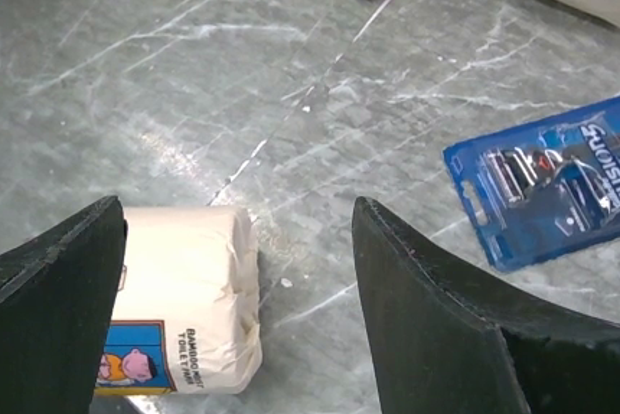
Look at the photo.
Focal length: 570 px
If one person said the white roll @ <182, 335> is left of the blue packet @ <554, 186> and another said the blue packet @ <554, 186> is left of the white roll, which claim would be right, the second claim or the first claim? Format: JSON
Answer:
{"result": "the first claim"}
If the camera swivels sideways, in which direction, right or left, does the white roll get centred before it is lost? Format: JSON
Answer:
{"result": "left"}
